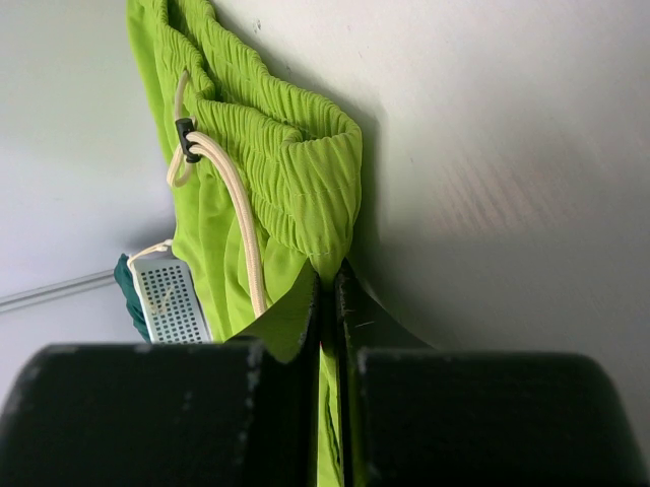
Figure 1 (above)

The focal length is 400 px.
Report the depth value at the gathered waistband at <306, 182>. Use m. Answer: about 0.129 m
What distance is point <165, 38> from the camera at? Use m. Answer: about 0.259 m
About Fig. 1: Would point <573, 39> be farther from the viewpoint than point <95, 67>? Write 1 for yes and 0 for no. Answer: 0
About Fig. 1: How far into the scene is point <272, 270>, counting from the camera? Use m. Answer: about 0.180 m
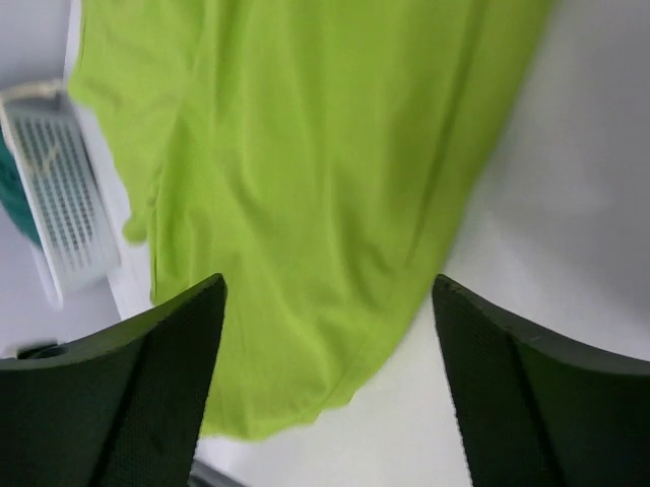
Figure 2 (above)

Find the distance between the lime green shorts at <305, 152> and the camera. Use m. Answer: about 0.239 m
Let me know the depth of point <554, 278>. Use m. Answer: about 0.162 m
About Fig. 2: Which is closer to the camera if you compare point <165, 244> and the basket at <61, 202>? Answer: point <165, 244>
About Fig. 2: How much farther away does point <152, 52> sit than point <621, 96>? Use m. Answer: about 0.250 m
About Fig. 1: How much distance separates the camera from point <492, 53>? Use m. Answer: about 0.076 m
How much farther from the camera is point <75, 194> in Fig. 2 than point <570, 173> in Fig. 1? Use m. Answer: 0.584 m
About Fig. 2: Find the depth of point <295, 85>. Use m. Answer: about 0.227 m
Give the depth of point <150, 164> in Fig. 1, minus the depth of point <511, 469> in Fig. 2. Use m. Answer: 0.508 m
